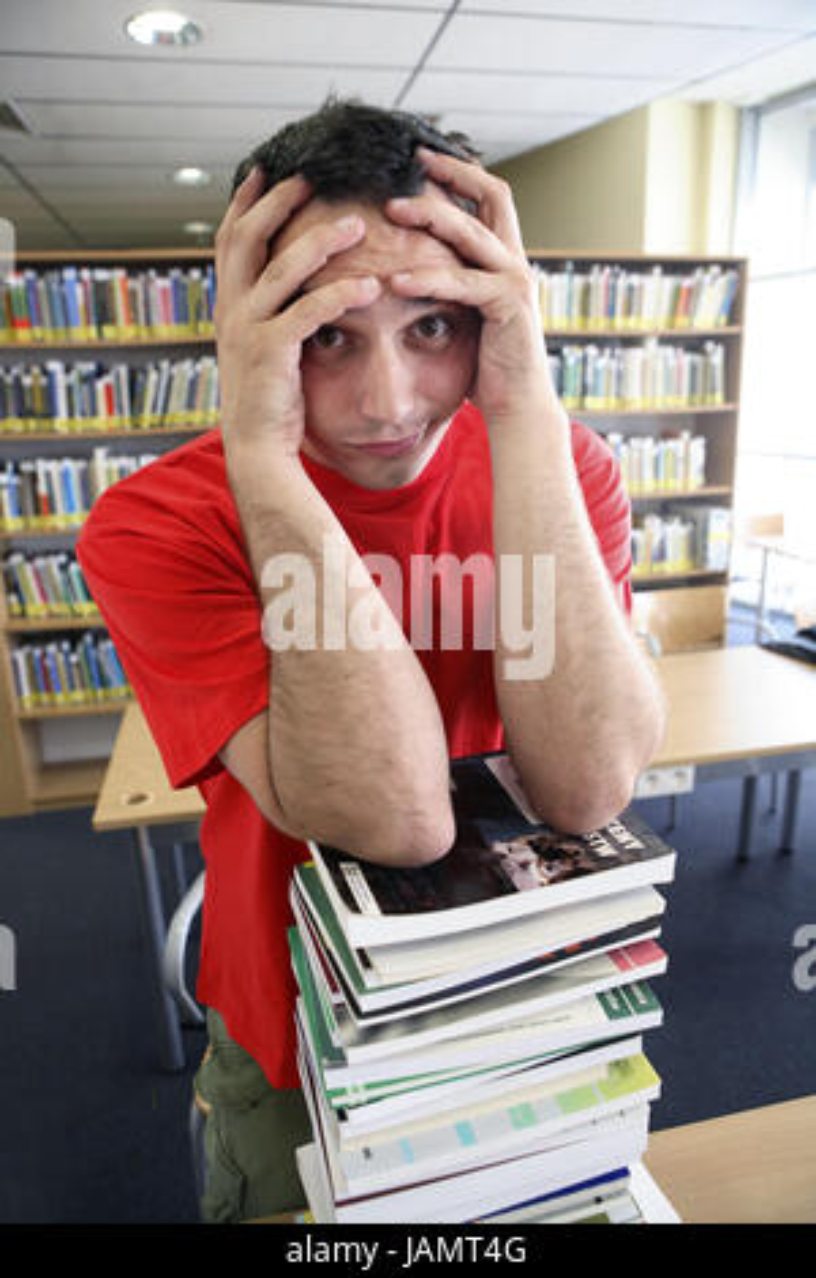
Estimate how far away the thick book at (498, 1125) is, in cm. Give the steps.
Opposite edges: (339, 1183), (660, 1080)
Physical size ≈ 23.3 cm
Size in pixels = sqrt((660 - 339)^2 + (1183 - 1080)^2) = 337 px
Focal length ≈ 840 px
Depth = focal length * physical size / size in pixels = 840 * 23.3 / 337 = 58.1 cm
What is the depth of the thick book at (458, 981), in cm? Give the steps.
Opposite edges: (299, 942), (667, 968)
Physical size ≈ 24.1 cm
Size in pixels = sqrt((667 - 299)^2 + (968 - 942)^2) = 369 px
Depth = focal length * physical size / size in pixels = 840 * 24.1 / 369 = 54.9 cm
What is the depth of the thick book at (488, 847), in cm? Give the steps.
Opposite edges: (330, 902), (646, 826)
Physical size ≈ 22.3 cm
Size in pixels = sqrt((646 - 330)^2 + (902 - 826)^2) = 325 px
Depth = focal length * physical size / size in pixels = 840 * 22.3 / 325 = 57.6 cm
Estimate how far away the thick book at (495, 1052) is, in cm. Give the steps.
Opposite edges: (303, 1030), (663, 1011)
Physical size ≈ 24.4 cm
Size in pixels = sqrt((663 - 303)^2 + (1030 - 1011)^2) = 361 px
Depth = focal length * physical size / size in pixels = 840 * 24.4 / 361 = 56.8 cm
